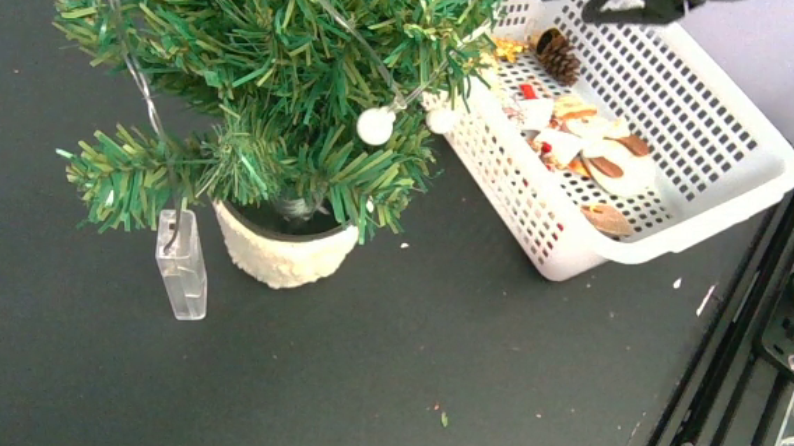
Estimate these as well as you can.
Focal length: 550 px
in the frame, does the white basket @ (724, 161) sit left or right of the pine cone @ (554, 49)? right
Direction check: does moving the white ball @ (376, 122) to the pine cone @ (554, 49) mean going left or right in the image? right
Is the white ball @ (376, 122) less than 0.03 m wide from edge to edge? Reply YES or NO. YES
